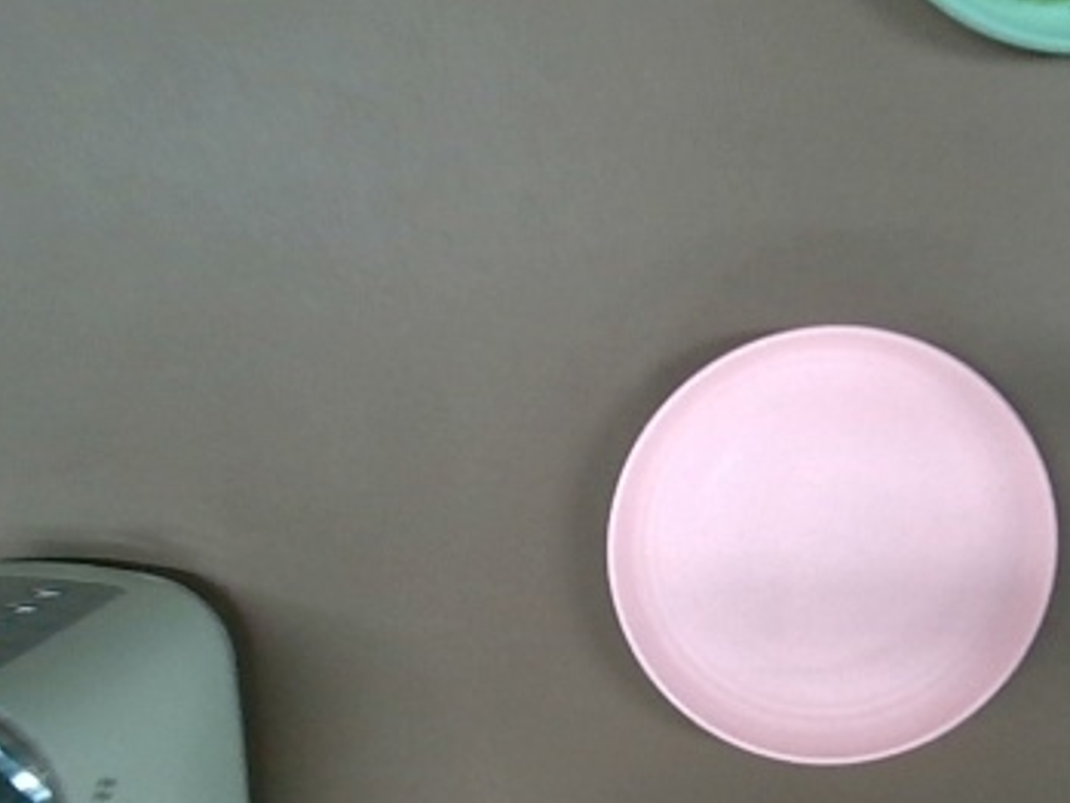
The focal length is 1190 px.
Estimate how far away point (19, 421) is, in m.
0.532
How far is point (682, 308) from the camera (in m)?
0.528
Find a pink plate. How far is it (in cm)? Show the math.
Pixel: (832, 510)
Edge pixels: (675, 702), (991, 386)
Apparent span = sqrt((991 - 675)**2 + (702 - 386)**2) = 447 px
Real span ~ 20.2 cm
Depth = focal length * real span / apparent span = 1190 * 20.2 / 447 = 53.8 cm
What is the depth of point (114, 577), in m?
0.521
